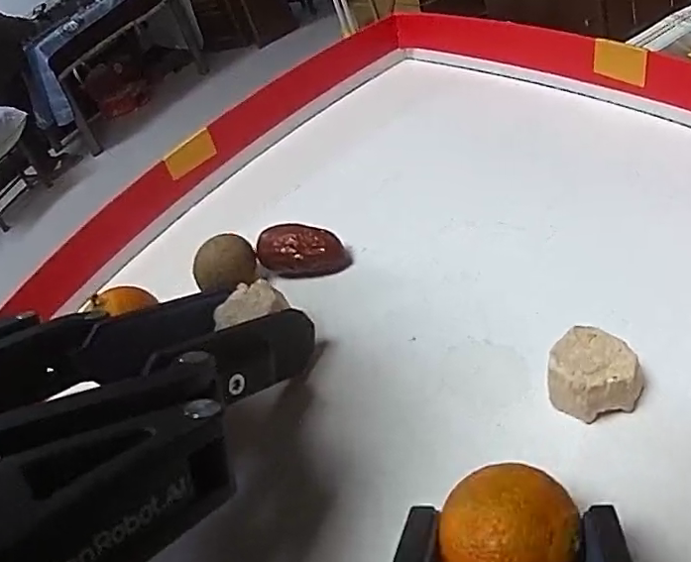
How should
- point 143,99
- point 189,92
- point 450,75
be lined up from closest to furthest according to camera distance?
point 450,75 → point 189,92 → point 143,99

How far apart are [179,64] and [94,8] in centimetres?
82.7

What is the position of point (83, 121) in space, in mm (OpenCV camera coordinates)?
(-1539, -935, 3210)

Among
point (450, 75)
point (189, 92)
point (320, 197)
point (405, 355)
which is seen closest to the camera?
point (405, 355)

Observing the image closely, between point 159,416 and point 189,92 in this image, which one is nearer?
point 159,416

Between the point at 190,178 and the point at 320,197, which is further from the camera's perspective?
the point at 190,178

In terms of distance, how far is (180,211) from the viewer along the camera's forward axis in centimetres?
27.4

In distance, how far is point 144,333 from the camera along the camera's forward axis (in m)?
0.17

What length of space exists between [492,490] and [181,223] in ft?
0.67

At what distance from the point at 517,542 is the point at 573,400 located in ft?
0.16

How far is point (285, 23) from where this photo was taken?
3556 millimetres

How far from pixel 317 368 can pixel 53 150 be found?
3.71m

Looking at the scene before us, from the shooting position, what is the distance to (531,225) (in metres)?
0.19

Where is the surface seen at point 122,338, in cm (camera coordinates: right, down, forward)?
(-6.3, 1.4, 16.2)

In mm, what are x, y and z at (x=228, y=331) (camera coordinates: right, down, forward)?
(-30, 12, 153)

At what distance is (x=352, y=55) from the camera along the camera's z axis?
0.990ft

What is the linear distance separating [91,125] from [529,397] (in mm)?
3983

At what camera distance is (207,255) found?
0.20 m

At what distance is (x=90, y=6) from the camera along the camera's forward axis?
10.344 feet

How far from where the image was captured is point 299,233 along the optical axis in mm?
202

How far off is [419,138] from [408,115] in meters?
0.02

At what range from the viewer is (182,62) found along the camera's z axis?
3.78 m

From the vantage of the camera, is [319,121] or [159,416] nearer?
[159,416]
